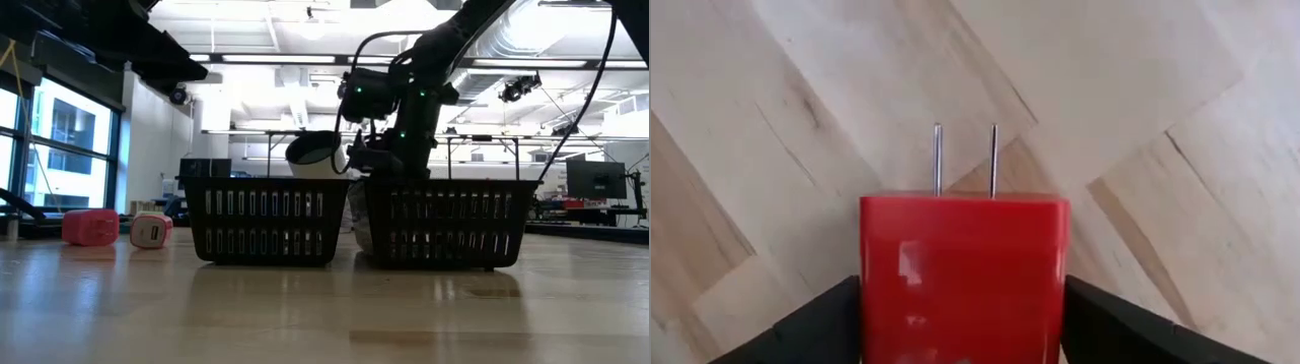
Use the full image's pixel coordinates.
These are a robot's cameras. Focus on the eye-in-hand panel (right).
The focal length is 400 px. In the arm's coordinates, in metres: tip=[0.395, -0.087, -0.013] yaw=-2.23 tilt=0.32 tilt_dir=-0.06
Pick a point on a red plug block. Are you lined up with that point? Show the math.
Red plug block: at (961, 321)
Where the gripper would land: (968, 288)
Gap right in the picture ≈ 0.002 m
Gap up in the picture ≈ 0.001 m
Picture right, in the arm's axes = (cos(yaw), sin(yaw)) = (cos(-2.23), sin(-2.23)) = (-0.612, -0.790)
Picture up, in the arm's axes = (-sin(yaw), cos(yaw)) = (0.790, -0.612)
Move = gap right * picture right + gap up * picture up = 0.002 * (-0.612, -0.790) + 0.001 * (0.790, -0.612) = (0.000, -0.002) m
New position = tip + move = (0.395, -0.087) + (0.000, -0.002) = (0.395, -0.089) m
Distance to move = sqrt(0.000^2 + (-0.002)^2) = 0.002 m
Lined up (within 0.02 m)? 0.002 < 0.02, so yes
